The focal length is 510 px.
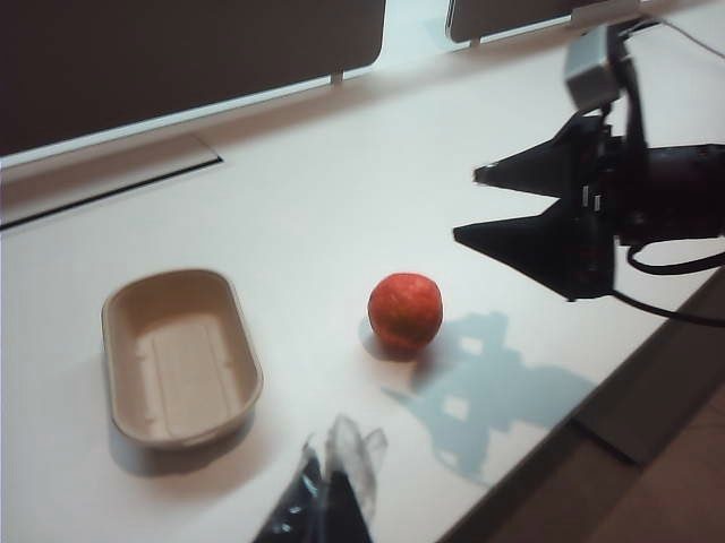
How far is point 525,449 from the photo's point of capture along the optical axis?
0.44 metres

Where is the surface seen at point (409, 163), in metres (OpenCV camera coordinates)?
(0.057, -0.167, 0.784)

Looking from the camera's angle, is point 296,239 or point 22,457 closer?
point 22,457

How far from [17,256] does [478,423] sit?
0.52 meters

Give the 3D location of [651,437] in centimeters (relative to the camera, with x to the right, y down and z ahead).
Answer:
(70.1, 41.3, 129.6)

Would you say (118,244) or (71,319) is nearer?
(71,319)

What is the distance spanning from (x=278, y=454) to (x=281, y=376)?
77mm

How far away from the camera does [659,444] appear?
1.28 m

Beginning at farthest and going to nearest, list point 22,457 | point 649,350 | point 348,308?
point 649,350, point 348,308, point 22,457

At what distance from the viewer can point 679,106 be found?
1.02 metres

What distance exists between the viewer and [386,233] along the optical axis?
648 mm

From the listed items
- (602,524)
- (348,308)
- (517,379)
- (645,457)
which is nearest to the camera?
(517,379)

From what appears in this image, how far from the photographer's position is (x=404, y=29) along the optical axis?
4.087 feet

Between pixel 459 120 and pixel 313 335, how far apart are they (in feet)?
1.81

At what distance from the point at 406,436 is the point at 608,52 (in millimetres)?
322

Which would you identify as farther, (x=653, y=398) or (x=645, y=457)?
(x=653, y=398)

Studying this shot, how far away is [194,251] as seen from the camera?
1.959ft

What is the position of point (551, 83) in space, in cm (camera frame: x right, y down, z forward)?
(36.8, -39.1, 106.4)

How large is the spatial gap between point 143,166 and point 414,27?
2.689 ft

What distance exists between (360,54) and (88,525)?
863 mm

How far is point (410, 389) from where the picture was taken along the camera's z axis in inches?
18.76

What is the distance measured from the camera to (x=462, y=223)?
2.222 feet

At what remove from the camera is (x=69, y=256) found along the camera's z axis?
0.57 m
